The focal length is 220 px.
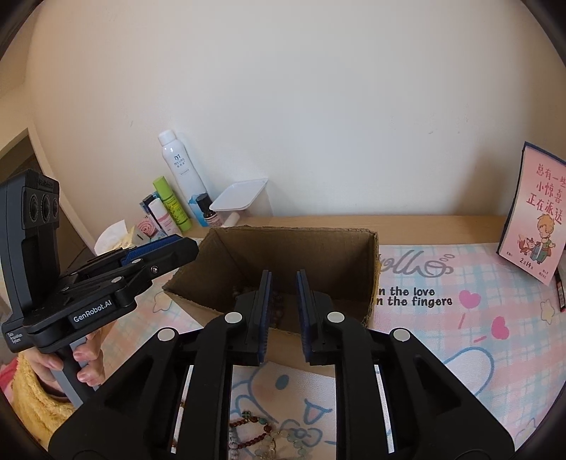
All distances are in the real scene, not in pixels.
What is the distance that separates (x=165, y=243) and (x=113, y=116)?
56.2 centimetres

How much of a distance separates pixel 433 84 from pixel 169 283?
0.39 meters

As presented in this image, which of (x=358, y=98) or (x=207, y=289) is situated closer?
(x=207, y=289)

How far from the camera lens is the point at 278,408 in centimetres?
15.4

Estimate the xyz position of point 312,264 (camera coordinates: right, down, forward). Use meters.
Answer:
(0.029, 0.038, 0.204)

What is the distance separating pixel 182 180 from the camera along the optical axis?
411mm

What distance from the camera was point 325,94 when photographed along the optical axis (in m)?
0.26

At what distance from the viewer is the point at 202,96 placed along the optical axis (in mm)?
318

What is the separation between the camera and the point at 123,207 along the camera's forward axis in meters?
0.68

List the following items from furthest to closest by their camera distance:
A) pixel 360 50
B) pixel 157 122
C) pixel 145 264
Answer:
pixel 157 122 → pixel 360 50 → pixel 145 264

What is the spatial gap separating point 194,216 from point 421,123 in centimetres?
51.3

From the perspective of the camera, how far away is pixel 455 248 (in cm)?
22.4

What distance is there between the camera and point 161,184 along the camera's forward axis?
1.413 ft

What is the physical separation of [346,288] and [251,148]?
0.891 feet

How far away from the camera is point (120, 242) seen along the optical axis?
39.1cm

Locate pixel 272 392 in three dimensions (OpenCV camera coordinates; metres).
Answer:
(-0.009, 0.168, 0.170)

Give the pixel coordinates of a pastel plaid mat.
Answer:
(495,283)
